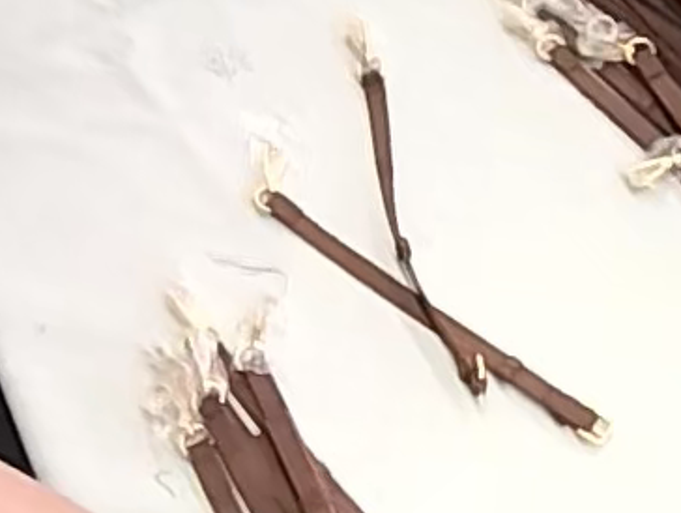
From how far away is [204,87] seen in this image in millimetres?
866

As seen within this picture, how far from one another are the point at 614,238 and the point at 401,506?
0.241m

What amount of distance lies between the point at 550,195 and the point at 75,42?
380 millimetres

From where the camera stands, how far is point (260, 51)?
0.876m

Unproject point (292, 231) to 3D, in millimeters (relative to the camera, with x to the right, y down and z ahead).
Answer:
(-32, -17, 804)

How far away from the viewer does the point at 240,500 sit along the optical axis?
716 millimetres

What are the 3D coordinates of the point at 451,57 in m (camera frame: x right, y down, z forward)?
(0.085, -0.150, 0.855)

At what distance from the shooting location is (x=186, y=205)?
2.694 ft

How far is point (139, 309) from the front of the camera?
30.65 inches

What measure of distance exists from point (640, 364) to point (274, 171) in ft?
0.968

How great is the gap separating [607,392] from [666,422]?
4.3 centimetres

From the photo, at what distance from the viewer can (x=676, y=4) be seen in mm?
828

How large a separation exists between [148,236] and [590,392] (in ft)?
1.065

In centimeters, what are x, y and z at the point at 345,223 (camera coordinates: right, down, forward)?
(0.4, -2.3, 80.1)

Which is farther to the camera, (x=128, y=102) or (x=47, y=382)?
(x=128, y=102)

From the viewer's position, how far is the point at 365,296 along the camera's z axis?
77.6 centimetres

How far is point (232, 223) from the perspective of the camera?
2.663 ft

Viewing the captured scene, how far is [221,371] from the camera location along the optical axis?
74.7 centimetres

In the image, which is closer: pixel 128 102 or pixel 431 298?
pixel 431 298
